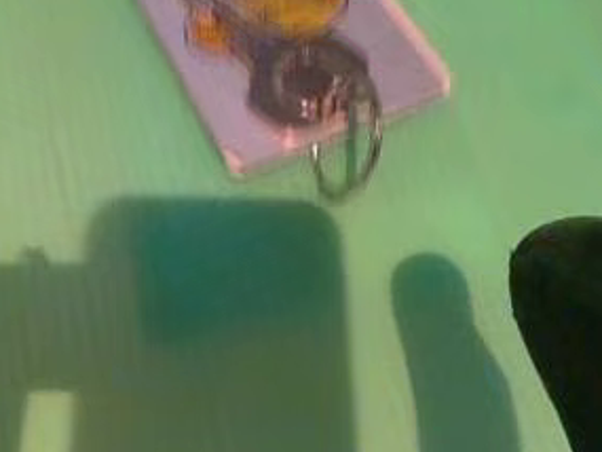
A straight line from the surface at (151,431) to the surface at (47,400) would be 0.7 in long.
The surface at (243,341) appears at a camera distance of 6.0 in.
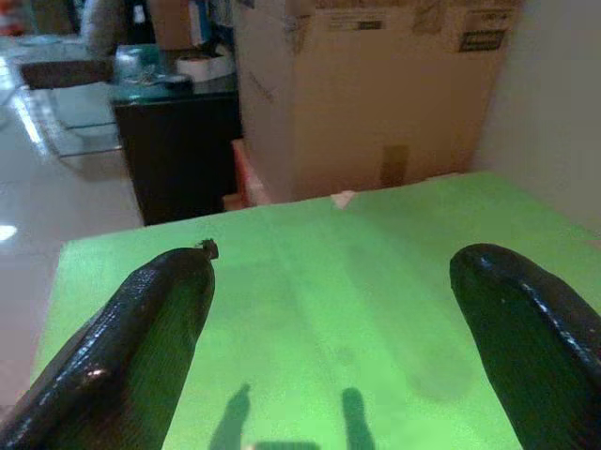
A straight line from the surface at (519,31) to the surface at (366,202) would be 13.1 in long.
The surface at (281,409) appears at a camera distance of 10.7 in.
